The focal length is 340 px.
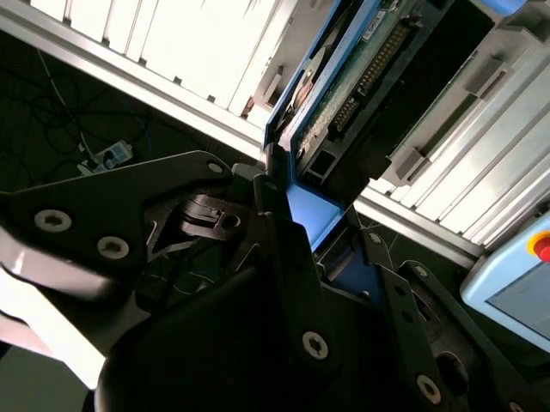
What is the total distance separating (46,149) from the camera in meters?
1.310

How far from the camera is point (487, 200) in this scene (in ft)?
1.376

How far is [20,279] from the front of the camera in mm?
66

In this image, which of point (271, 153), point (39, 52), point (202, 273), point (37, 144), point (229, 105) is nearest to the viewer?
point (271, 153)

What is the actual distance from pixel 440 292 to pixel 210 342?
8.2cm

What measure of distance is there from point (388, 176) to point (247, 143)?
171 mm

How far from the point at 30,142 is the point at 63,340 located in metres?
1.547

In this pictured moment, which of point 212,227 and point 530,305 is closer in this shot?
point 212,227

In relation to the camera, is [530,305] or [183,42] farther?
[530,305]

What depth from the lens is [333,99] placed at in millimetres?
130

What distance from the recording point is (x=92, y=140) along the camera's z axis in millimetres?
1290

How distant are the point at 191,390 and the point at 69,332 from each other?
0.027m

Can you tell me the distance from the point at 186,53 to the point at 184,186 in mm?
302

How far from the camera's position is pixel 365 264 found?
0.109 m

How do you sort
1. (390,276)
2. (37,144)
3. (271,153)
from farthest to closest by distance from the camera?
(37,144) > (271,153) > (390,276)

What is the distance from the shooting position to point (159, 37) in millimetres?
342

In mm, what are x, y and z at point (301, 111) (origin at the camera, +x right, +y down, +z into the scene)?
(13, -45, 165)

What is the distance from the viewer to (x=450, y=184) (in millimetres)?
411

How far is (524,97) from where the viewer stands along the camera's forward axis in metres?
0.355

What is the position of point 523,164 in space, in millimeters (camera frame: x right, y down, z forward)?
(292, -47, 393)

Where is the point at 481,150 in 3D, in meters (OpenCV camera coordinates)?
(0.239, -0.062, 0.387)

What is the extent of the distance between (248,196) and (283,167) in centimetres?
2.8
